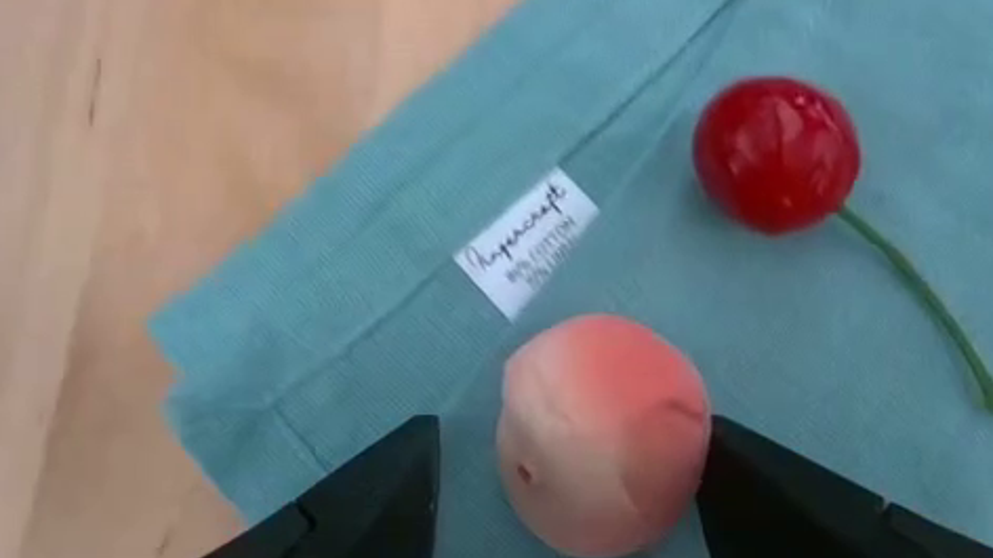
After rotating the picture half a turn, is the cherry at pixel (777, 156) on the right or left of the peach? Format: JSON

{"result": "left"}

If the cherry at pixel (777, 156) rolls and bumps the peach, does the peach get pushed right or left as the camera sees it? Format: JSON

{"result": "left"}

